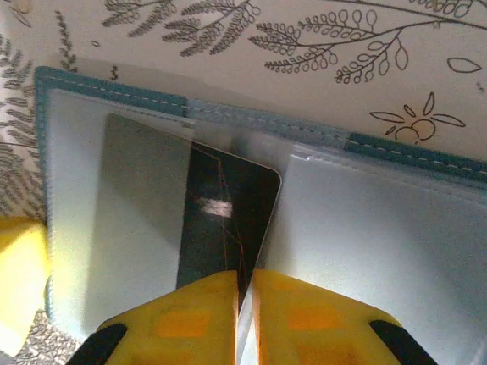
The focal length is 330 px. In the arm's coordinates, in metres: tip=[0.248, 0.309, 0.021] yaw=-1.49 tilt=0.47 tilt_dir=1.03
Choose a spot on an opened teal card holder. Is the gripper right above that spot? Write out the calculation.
Opened teal card holder: pixel (426, 160)
Spot straight below the gripper: (248, 284)
Error right in the image ≈ 0.043 m
Error up in the image ≈ 0.038 m
Image right, in the arm's axes = (cos(yaw), sin(yaw)) = (cos(-1.49), sin(-1.49)) = (0.081, -0.997)
Image up, in the arm's axes = (-sin(yaw), cos(yaw)) = (0.997, 0.081)
Move = error right · image right + error up · image up = 0.043 · (0.081, -0.997) + 0.038 · (0.997, 0.081) = (0.041, -0.040) m
New position = tip + move = (0.248, 0.309) + (0.041, -0.040) = (0.289, 0.269) m
Distance to move = √(0.041² + (-0.040)²) = 0.057 m
Lined up (within 0.02 m)? 0.057 ≥ 0.02, so no
